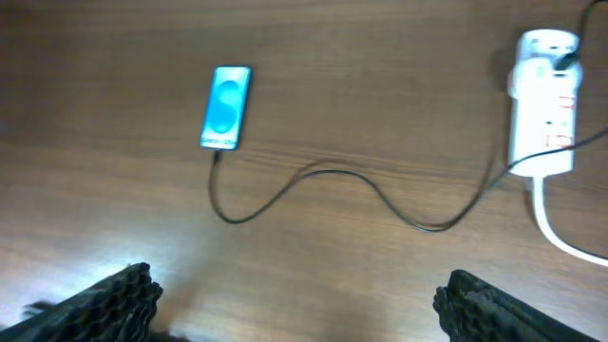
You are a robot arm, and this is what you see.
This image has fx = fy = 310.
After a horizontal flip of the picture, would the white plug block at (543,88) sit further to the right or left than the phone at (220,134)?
Left.
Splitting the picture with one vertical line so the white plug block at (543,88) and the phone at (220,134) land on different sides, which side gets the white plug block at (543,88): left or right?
Right.
